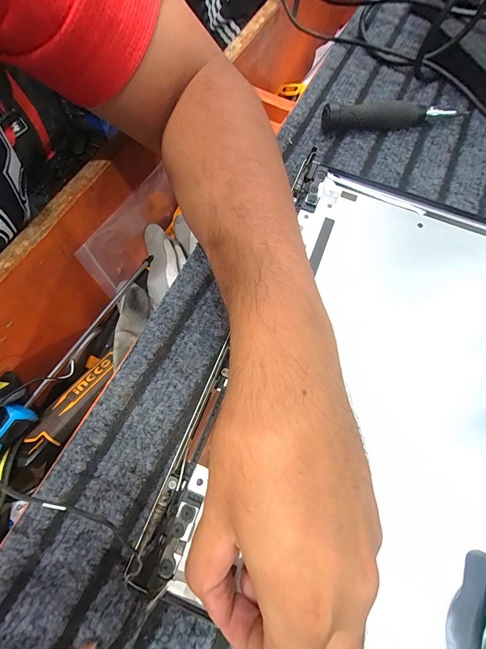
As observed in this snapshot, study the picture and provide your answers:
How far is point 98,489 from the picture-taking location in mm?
165

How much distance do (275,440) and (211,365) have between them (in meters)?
0.093

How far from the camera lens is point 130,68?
18.1 cm

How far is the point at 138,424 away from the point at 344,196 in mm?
239

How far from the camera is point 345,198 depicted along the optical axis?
0.799 ft

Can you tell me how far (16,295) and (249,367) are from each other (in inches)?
8.60

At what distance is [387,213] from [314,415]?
0.208 m

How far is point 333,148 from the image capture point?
10.43 inches

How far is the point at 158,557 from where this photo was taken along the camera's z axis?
0.152 m

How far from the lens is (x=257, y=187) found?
0.520 ft

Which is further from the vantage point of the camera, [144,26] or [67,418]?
[67,418]

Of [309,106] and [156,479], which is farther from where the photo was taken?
[309,106]

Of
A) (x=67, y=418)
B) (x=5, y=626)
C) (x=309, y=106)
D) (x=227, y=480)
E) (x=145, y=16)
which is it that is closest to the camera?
(x=227, y=480)

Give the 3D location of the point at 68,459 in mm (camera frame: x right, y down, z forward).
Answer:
(-104, 80, 169)

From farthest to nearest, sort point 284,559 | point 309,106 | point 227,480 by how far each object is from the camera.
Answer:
1. point 309,106
2. point 227,480
3. point 284,559

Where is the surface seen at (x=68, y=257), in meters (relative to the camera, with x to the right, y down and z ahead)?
(-0.159, -0.061, 0.259)

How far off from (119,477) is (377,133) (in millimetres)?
356

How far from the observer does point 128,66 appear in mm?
180

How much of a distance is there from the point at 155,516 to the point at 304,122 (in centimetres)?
33.8

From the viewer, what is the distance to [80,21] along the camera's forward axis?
0.158 m

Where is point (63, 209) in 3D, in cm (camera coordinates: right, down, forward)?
(-14.8, -9.5, 23.5)

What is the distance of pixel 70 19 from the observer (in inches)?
6.14

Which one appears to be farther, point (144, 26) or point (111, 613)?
point (144, 26)
